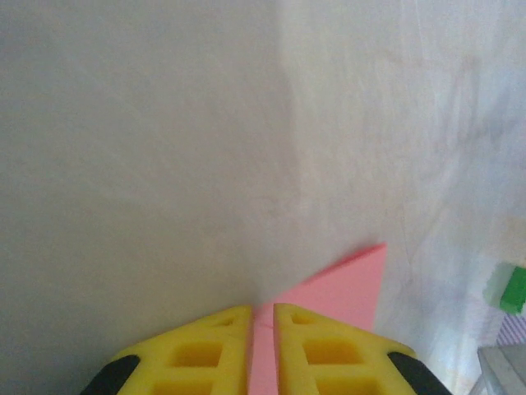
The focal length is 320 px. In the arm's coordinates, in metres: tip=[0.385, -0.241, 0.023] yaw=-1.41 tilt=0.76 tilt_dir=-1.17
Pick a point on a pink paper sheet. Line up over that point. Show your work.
Pink paper sheet: pixel (342, 292)
Spot straight below the gripper: (252, 315)
Error right in the image: about 0.046 m
Error up in the image: about -0.012 m (as if seen from straight overhead; perspective puts the point's pixel above the landing spot)
Image right, in the arm's axes = (cos(yaw), sin(yaw)) = (cos(-1.41), sin(-1.41)) = (0.160, -0.987)
Image up, in the arm's axes = (-sin(yaw), cos(yaw)) = (0.987, 0.160)
Move = error right * image right + error up * image up = 0.046 * (0.160, -0.987) + (-0.012) * (0.987, 0.160) = (-0.004, -0.047) m
Goal = tip + move = (0.385, -0.241) + (-0.004, -0.047) = (0.381, -0.288) m
Distance to move = sqrt((-0.004)^2 + (-0.047)^2) = 0.047 m
Already lined up (within 0.02 m)? 0.047 >= 0.02, so no
